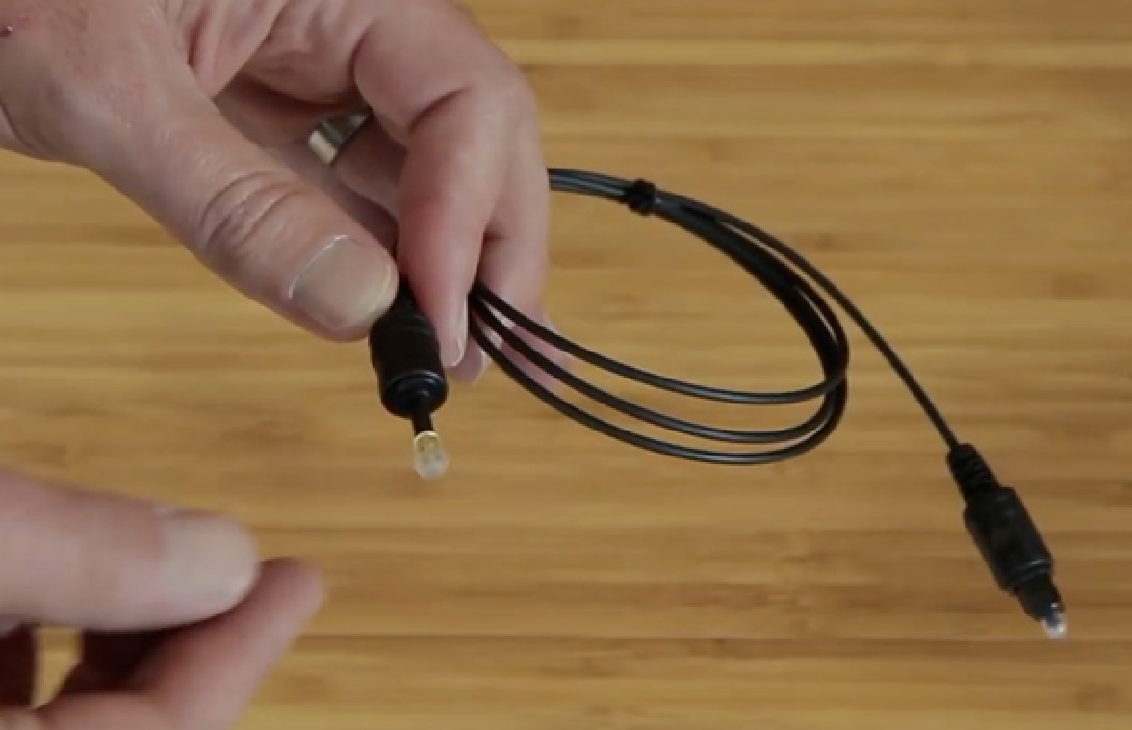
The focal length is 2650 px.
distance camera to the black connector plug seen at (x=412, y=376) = 485mm
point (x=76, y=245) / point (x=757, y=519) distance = 178mm
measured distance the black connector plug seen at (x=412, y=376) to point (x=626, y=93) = 204mm
